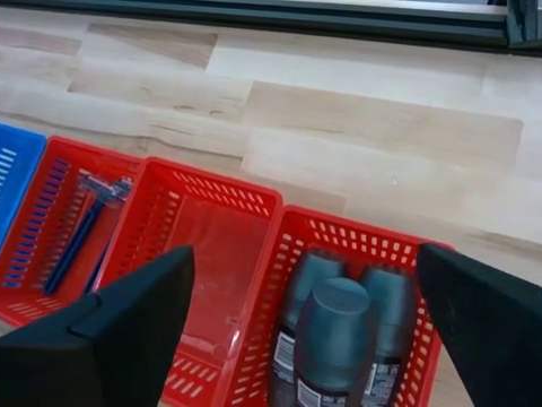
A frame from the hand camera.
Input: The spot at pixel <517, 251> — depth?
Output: approximately 244 millimeters
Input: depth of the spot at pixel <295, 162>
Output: approximately 306 millimeters
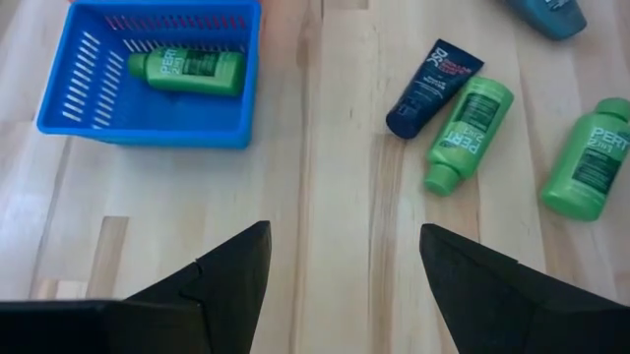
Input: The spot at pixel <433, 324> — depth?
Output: approximately 227 millimeters
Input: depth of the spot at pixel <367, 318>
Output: approximately 230 millimeters
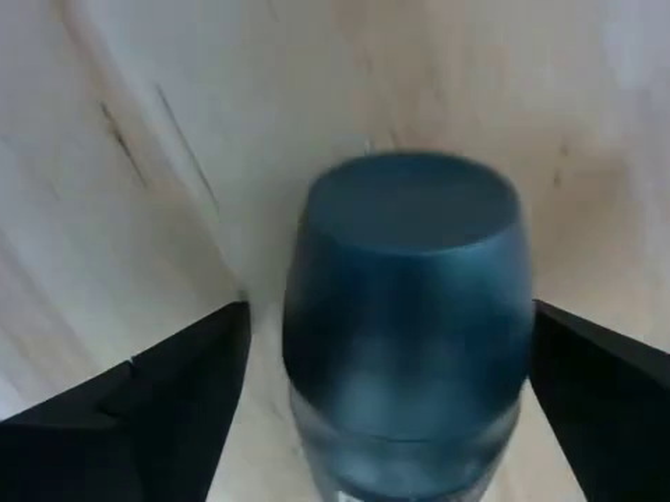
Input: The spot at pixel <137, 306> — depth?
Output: approximately 104 millimeters
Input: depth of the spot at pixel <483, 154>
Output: approximately 87 millimeters
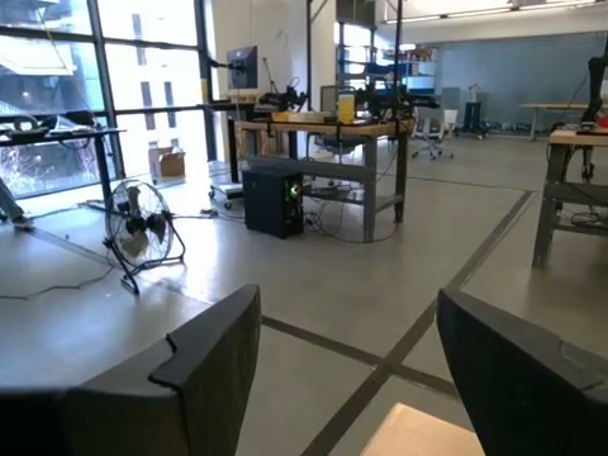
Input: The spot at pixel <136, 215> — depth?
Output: approximately 2359 millimeters
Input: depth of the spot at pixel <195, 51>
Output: approximately 4697 millimeters
